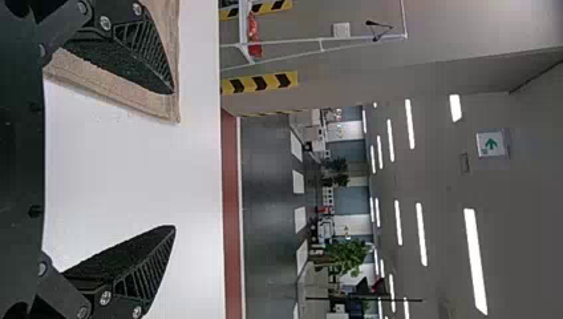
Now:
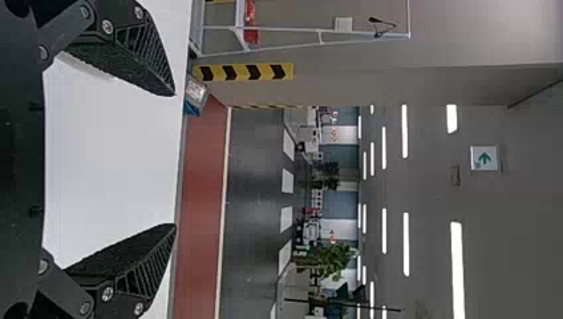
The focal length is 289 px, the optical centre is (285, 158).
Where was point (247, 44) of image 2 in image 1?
[252, 58]
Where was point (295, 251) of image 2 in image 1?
[312, 250]
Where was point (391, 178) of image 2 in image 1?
[400, 170]
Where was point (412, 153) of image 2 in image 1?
[419, 144]
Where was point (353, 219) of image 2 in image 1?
[366, 214]
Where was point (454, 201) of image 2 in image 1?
[465, 188]
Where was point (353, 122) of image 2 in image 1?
[358, 117]
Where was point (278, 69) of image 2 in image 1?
[283, 78]
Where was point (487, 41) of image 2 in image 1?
[483, 33]
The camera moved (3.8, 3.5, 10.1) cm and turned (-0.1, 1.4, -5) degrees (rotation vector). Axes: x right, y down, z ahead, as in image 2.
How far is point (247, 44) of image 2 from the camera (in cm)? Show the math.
In image 1: (252, 58)
Lens distortion: small
With the camera's turn undone = (252, 58) rotated by (0.1, -1.4, 5) degrees = (254, 54)
Disparity in y = 54 - 44 = 10 px
Pixels from centre = 54 - 158 = -104 px
Depth = (focal length * move down - pixels from centre * move ahead) / disparity = (289 * 3.5 - (-104) * 10.1) / 10 = (1011.5 - (-1050.4)) / 10 = 2061.9 / 10 = 206.2 cm
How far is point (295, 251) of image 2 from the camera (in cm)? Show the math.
In image 1: (312, 250)
Lens distortion: small
With the camera's turn undone = (312, 250) rotated by (0.1, -1.4, 5) degrees = (297, 251)
Disparity in x = 297 - 295 = 2 px, too small to triangulate
Estimated depth ≈ 908.6 cm
